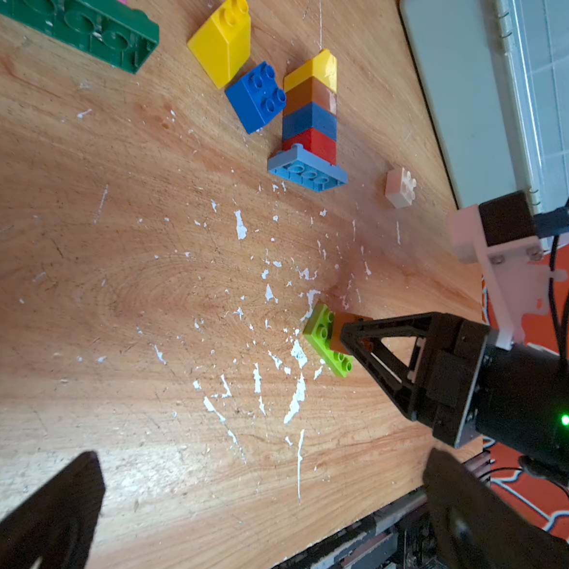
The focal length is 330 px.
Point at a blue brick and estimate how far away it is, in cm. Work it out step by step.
Pixel: (257, 98)
Edges: (235, 110), (278, 86)
Apparent span = √((278 − 235)² + (110 − 86)²) = 49 px
Real span ≈ 3.5 cm
Depth = focal length × real span ÷ apparent span = 330 × 3.5 ÷ 49 = 23.6 cm
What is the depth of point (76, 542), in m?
0.09
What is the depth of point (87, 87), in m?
0.17
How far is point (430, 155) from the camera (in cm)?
49.0
